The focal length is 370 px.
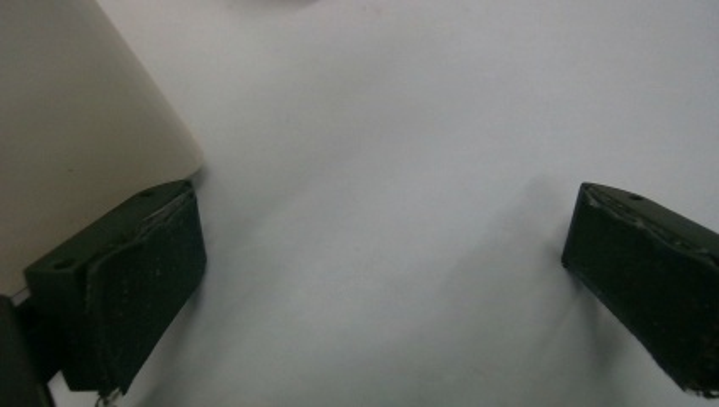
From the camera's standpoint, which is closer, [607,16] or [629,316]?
[629,316]

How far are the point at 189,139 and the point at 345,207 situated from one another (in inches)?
1.79

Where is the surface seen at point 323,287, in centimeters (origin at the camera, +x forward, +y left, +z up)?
(9.4, 0.9, -2.1)

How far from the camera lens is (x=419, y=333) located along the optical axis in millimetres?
90

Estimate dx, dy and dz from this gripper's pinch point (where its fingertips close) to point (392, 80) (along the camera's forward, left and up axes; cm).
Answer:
(0.8, -0.1, 4.2)

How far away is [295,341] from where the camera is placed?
89 millimetres

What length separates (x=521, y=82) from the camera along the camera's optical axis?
0.121 m

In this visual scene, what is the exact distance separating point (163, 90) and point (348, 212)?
0.072 meters

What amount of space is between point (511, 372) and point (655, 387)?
34 millimetres

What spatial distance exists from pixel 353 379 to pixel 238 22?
12.0cm

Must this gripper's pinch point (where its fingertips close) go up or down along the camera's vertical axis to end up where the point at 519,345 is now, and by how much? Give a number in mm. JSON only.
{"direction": "down", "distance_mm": 33}

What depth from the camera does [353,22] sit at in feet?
0.424

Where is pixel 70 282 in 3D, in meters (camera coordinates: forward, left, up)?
(0.052, 0.041, -0.011)

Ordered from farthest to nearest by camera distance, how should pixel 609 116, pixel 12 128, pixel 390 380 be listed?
pixel 609 116
pixel 390 380
pixel 12 128

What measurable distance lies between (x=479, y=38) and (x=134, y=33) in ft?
0.390

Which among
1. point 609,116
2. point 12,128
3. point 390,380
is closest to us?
point 12,128

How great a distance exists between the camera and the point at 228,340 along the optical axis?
89 millimetres

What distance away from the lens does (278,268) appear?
95mm

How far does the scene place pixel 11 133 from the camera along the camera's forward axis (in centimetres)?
6.2

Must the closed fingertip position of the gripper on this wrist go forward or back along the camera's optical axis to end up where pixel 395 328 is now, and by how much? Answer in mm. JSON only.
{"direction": "back", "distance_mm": 21}

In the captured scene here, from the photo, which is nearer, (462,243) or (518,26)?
(462,243)

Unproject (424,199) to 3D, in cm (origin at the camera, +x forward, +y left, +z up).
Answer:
(10.4, -1.8, 0.1)

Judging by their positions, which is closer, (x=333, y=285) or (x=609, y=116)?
(x=333, y=285)

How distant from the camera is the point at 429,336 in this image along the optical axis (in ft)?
0.294

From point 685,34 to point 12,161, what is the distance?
198 mm

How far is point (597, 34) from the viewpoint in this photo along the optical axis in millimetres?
130

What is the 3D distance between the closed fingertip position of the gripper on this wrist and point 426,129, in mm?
27
